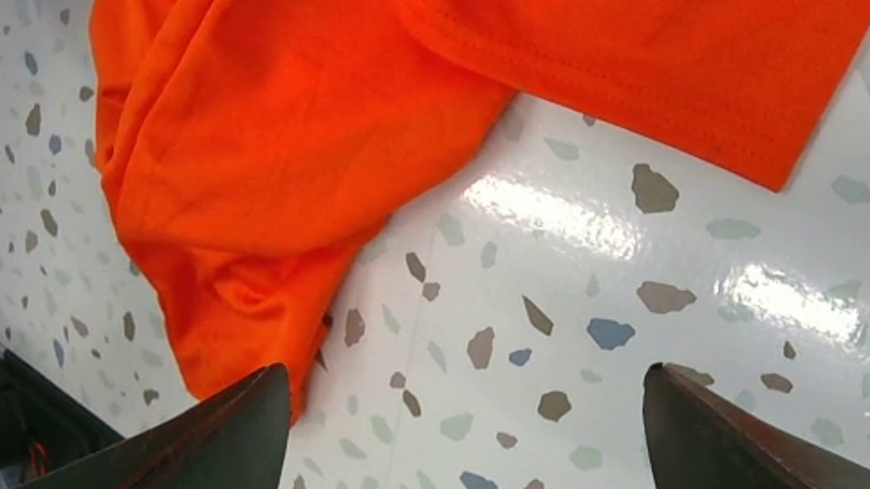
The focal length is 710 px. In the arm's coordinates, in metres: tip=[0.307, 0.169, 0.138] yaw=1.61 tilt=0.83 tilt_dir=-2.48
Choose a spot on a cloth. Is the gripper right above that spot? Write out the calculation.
Cloth: at (318, 22)
Going straight down, the gripper lands at: (660, 276)
Error right in the picture ≈ -0.128 m
Error up in the picture ≈ 0.092 m
Picture right, in the arm's axes = (cos(yaw), sin(yaw)) = (cos(1.61), sin(1.61)) = (-0.039, 0.999)
Picture up, in the arm's axes = (-sin(yaw), cos(yaw)) = (-0.999, -0.039)
Move = error right · picture right + error up · picture up = -0.128 · (-0.039, 0.999) + 0.092 · (-0.999, -0.039) = (-0.087, -0.131) m
Goal = tip + move = (0.307, 0.169) + (-0.087, -0.131) = (0.220, 0.038) m
Length of the move = √((-0.087)² + (-0.131)²) = 0.157 m
Lined up (within 0.02 m)? 0.157 ≥ 0.02, so no
